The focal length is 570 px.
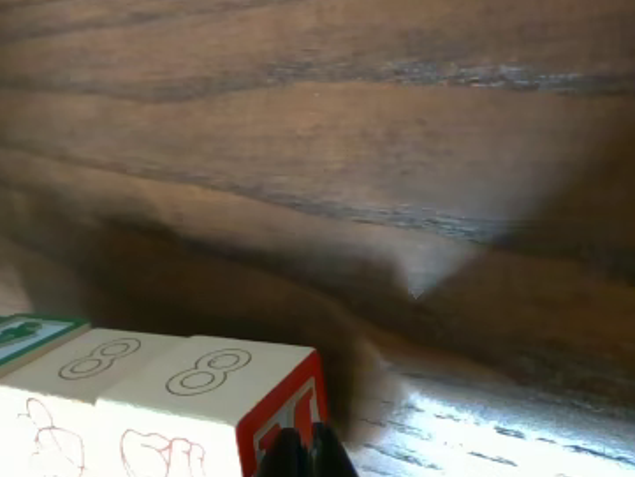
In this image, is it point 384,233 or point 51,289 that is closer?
point 384,233

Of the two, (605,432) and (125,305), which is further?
(125,305)

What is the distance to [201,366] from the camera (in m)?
0.108

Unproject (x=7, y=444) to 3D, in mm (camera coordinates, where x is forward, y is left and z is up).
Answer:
(114, 65, -43)

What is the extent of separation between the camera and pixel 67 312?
0.545 ft

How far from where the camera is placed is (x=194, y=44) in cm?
12.0

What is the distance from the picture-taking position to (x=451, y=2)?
90 mm

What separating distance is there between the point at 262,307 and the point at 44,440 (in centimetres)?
5.1

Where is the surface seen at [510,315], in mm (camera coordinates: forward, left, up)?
(95, -32, -13)

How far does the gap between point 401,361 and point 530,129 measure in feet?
0.154

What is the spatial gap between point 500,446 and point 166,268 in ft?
0.276

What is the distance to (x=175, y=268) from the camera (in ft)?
0.449

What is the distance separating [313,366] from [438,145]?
0.156ft

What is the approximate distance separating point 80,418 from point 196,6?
0.277 feet

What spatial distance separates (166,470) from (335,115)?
0.069 metres

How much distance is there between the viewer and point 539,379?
94mm

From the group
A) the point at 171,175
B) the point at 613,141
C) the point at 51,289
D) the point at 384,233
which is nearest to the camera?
the point at 613,141

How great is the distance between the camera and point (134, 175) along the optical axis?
0.138 metres

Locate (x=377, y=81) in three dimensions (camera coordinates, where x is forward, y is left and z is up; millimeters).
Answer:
(100, -10, 27)

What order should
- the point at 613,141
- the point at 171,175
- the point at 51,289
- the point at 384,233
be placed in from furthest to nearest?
1. the point at 51,289
2. the point at 171,175
3. the point at 384,233
4. the point at 613,141

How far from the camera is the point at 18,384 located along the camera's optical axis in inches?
4.37

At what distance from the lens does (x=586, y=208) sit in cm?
8.6

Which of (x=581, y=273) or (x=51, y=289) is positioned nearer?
(x=581, y=273)
